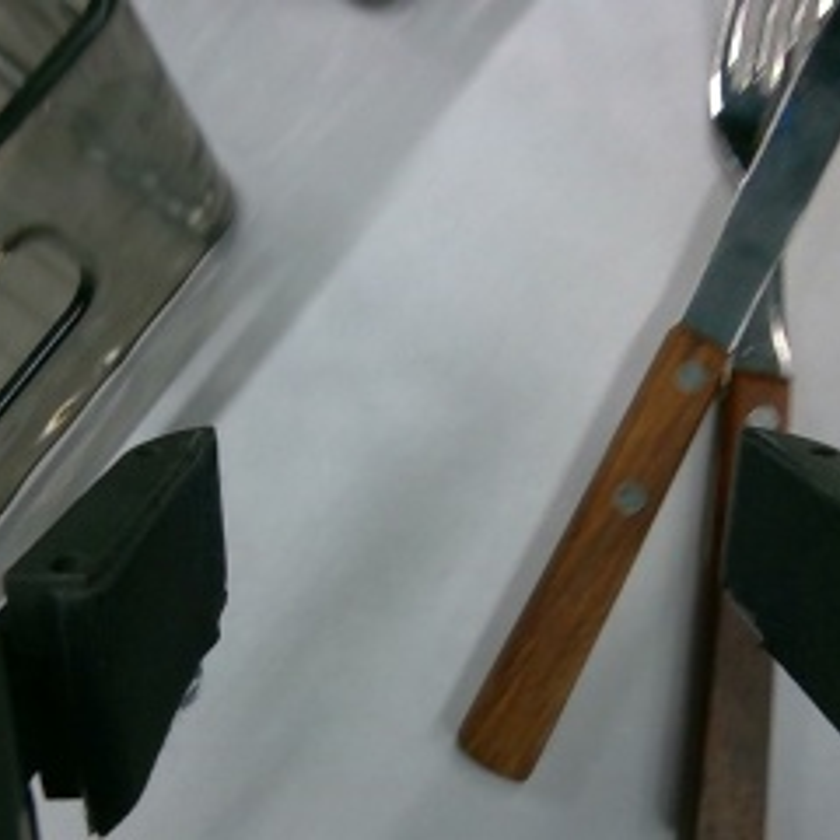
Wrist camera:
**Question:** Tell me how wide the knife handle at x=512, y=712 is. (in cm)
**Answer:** 1.4 cm

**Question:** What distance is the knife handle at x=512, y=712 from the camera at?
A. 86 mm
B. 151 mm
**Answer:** B.

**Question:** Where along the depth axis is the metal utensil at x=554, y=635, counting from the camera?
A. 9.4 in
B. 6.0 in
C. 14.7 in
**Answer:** B.

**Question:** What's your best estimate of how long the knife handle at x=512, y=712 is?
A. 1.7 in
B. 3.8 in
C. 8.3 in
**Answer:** B.

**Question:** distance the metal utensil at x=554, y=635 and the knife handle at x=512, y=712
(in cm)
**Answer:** 1.7 cm

